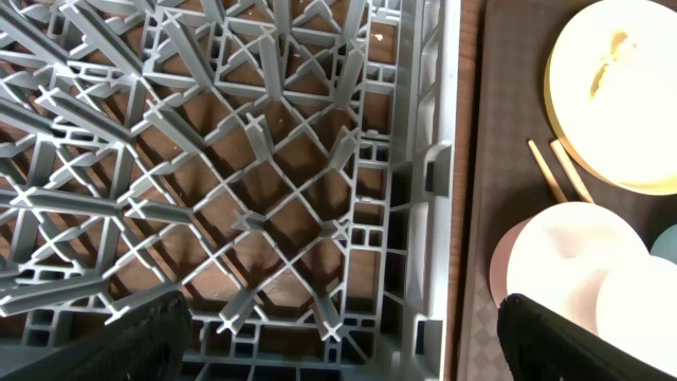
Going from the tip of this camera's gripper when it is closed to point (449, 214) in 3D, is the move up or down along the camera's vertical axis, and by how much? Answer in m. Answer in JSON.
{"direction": "up", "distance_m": 0.021}

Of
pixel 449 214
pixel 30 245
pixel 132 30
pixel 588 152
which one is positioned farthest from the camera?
pixel 588 152

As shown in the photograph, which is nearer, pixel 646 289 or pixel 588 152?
pixel 646 289

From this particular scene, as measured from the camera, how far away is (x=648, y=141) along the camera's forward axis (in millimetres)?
318

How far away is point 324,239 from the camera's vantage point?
10.66 inches

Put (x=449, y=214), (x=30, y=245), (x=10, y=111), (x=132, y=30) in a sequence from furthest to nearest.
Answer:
(x=132, y=30)
(x=30, y=245)
(x=10, y=111)
(x=449, y=214)

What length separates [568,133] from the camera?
29.7 cm

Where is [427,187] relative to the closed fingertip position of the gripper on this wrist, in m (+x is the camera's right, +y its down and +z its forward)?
(0.053, -0.036, 0.113)

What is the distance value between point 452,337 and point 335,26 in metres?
0.271

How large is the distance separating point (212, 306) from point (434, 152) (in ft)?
0.638

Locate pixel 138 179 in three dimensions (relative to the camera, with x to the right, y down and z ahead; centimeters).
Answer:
(-14.4, -0.8, 24.1)

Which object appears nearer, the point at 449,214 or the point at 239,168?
the point at 449,214

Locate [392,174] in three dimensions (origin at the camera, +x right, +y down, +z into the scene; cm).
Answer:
(4.0, -1.3, 27.1)

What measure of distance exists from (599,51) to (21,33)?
46.0 cm

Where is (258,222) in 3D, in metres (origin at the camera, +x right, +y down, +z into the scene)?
(-0.062, 0.024, 0.257)

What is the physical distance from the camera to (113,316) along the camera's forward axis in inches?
9.22

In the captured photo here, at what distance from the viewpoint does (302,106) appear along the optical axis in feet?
0.907

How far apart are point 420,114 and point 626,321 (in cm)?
17.3

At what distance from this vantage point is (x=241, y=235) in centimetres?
26.0

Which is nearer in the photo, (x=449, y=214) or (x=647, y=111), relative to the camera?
(x=449, y=214)

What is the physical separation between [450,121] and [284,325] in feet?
0.589

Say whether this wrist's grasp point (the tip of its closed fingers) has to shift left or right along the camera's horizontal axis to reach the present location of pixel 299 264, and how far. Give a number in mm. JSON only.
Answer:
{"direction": "left", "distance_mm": 31}

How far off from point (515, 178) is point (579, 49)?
0.140 metres

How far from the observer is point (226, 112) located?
27.3 centimetres

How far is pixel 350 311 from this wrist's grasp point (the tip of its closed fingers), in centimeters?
17.8

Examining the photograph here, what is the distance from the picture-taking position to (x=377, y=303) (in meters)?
0.260

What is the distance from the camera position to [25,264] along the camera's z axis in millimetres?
230
